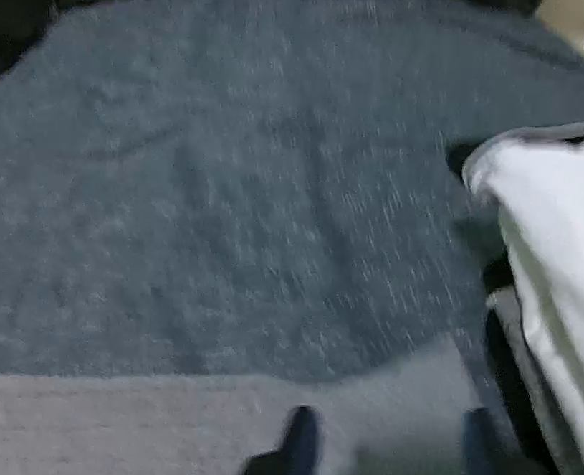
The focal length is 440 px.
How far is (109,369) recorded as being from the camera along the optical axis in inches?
8.80

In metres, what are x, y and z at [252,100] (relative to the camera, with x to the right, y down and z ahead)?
(-0.040, -0.126, 0.396)

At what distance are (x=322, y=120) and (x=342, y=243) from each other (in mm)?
141

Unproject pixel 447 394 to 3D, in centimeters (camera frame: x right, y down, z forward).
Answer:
(8.2, 8.4, 21.5)

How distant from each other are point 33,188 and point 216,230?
0.569ft

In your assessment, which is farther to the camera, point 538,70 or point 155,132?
point 538,70

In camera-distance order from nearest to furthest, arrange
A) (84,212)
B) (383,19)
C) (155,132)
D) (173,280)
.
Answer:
1. (173,280)
2. (84,212)
3. (155,132)
4. (383,19)

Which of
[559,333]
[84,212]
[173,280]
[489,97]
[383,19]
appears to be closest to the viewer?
[559,333]

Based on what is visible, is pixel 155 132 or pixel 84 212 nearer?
pixel 84 212

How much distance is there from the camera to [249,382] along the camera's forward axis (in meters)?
0.220

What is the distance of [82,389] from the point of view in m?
0.214

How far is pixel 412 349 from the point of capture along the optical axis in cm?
23.5

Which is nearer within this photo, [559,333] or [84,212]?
[559,333]

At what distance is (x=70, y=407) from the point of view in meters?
0.207

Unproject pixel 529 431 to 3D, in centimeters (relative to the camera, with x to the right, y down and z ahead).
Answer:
(12.8, 10.5, 19.8)

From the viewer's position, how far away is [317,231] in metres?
0.293

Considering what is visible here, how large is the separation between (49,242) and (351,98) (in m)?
0.290

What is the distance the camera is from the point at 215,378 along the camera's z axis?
0.222m

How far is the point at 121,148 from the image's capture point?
349 mm

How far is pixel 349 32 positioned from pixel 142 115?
0.276 metres

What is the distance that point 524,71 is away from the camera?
467mm

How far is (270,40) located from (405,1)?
0.251m

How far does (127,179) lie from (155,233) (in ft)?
0.214
